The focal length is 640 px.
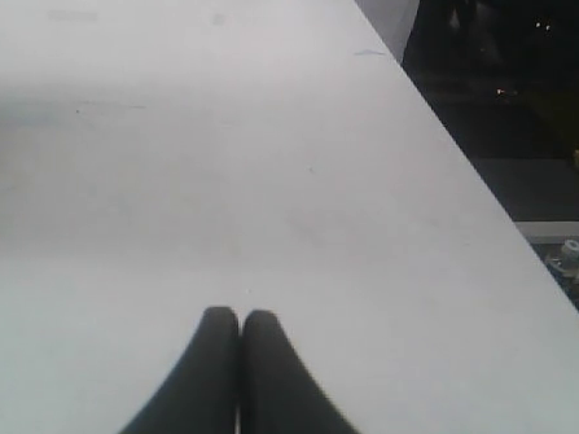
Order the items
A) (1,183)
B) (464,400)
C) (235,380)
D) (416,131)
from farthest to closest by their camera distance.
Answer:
(416,131)
(1,183)
(464,400)
(235,380)

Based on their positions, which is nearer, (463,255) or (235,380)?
(235,380)

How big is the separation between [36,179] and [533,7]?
247.4 cm

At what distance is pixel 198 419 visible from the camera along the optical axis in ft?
0.260

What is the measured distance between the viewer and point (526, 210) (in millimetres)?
1558

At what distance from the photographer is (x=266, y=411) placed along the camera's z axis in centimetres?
8.3

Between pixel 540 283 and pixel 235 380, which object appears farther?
pixel 540 283

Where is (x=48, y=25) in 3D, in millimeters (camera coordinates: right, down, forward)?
(-219, -175, 563)

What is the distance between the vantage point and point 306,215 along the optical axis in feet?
1.327

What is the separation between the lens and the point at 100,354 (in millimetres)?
301

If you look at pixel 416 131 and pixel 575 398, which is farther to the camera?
pixel 416 131

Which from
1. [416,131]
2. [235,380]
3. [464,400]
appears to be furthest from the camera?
[416,131]

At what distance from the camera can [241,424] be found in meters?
0.099

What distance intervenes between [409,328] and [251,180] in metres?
0.145

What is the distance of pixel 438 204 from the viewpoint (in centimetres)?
43.4

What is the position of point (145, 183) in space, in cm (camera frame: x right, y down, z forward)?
(-9.3, -2.2, 40.6)

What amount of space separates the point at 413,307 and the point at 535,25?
2.435 m

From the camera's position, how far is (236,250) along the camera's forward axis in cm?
37.0

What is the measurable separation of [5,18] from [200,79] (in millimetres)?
199

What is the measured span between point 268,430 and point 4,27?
0.565 m

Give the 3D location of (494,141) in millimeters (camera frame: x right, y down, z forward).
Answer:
(557, -207, 1795)

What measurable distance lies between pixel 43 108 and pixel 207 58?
159mm

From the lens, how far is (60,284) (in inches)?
13.01
